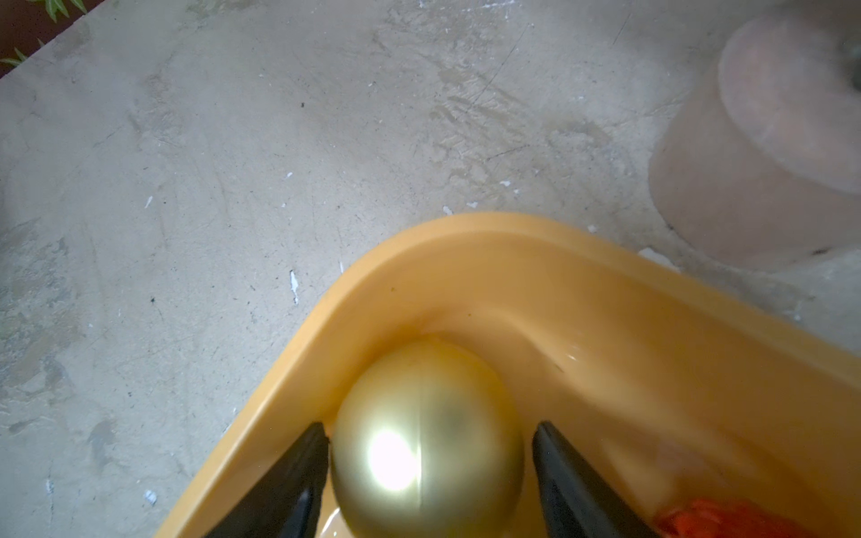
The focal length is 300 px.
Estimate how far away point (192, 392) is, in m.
0.150
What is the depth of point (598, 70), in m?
0.168
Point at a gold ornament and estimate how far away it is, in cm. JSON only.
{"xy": [427, 465], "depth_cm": 7.4}
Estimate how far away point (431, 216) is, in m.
0.158
